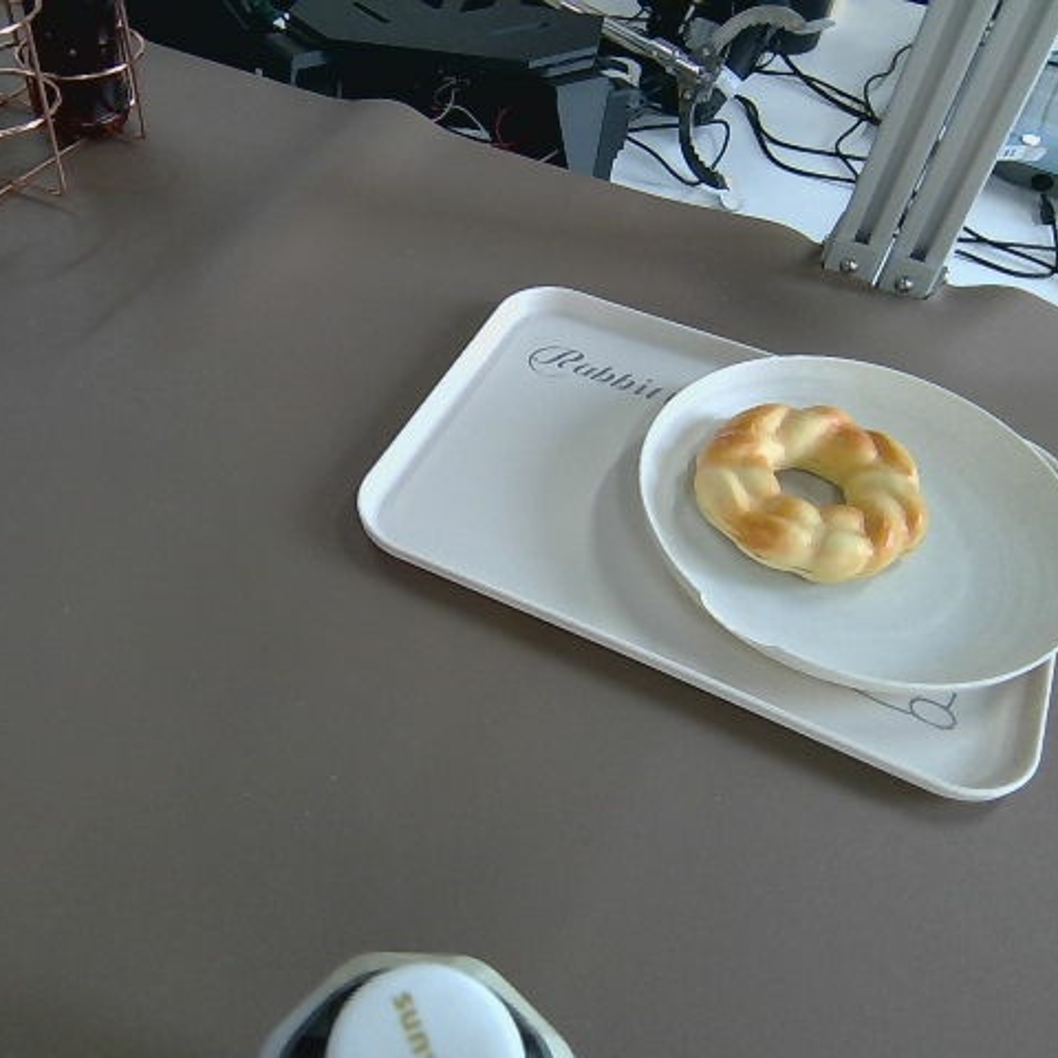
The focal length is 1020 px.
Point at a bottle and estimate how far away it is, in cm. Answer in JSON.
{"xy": [82, 38], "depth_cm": 67.4}
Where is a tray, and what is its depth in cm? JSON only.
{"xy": [503, 490], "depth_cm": 50.5}
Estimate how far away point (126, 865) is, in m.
0.38
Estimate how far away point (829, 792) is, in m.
0.40
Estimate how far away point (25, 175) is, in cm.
69.0
